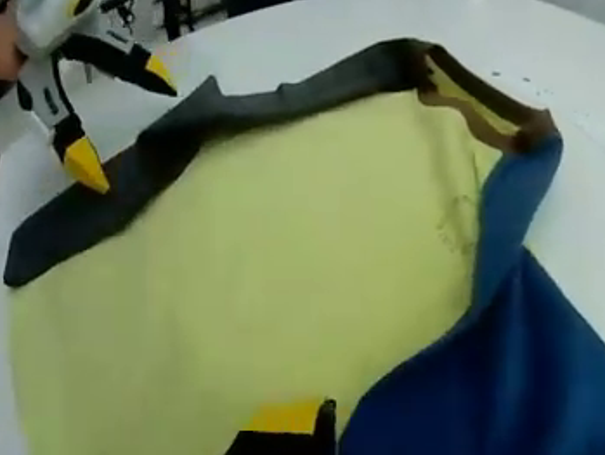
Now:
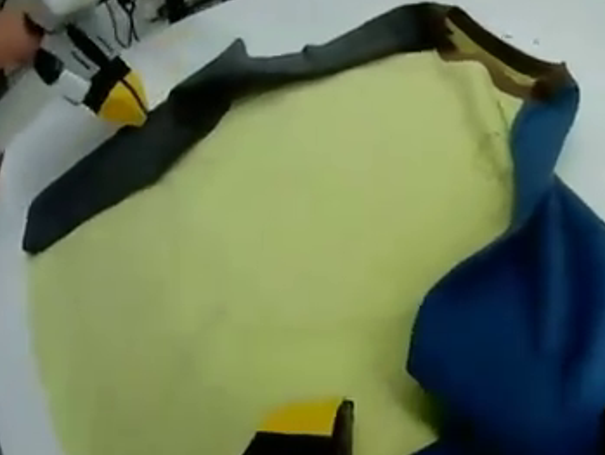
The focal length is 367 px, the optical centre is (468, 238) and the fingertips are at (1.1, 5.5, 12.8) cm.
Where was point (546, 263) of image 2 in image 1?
[500, 362]
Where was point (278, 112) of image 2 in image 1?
[250, 155]
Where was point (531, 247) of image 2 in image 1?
[485, 342]
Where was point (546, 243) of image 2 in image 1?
[503, 338]
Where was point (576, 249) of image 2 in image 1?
[535, 344]
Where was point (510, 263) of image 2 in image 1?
[462, 360]
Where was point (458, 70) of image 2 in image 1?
[434, 117]
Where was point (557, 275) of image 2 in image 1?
[509, 380]
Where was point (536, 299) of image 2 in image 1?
[485, 406]
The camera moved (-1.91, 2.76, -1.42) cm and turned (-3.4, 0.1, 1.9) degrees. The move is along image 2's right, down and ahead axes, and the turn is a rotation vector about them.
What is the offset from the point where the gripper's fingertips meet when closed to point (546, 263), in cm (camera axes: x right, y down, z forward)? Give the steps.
Same point in image 1: (500, 362)
Lens distortion: small
Corrected for the turn = (500, 362) rotated by (3.4, -0.1, -1.9) degrees = (502, 337)
Shift in y = 337 - 263 = 74 px
Pixels from centre = 337 - 238 = 99 px
Depth = (focal length * move down - pixels from centre * move ahead) / shift = (367 * 2.76 - 99 * (-1.42)) / 74 = (1012.92 - (-140.58)) / 74 = 1153.5 / 74 = 15.6 cm
Right of the camera = (x - centre x) * depth / focal length = (546 - 468) * 15.6 / 367 = 3.3 cm
Down from the camera = (y - centre y) * depth / focal length = (263 - 238) * 15.6 / 367 = 1.1 cm
Offset = (right, down, depth) - fingertips = (3.3, 1.1, 15.6) - (1.1, 5.5, 12.8) = (2.2, -4.4, 2.8) cm
Between the fingers? no
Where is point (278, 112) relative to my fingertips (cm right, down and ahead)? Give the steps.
Same point in image 1: (250, 155)
Lens distortion: too large to triangulate
Estimated depth ~ 22.5 cm
Right of the camera ~ -13.5 cm
Down from the camera ~ -9.0 cm
Offset = (right, down, depth) - fingertips = (-13.5, -9.0, 22.5) - (1.1, 5.5, 12.8) = (-14.6, -14.5, 9.7) cm
Between the fingers? no
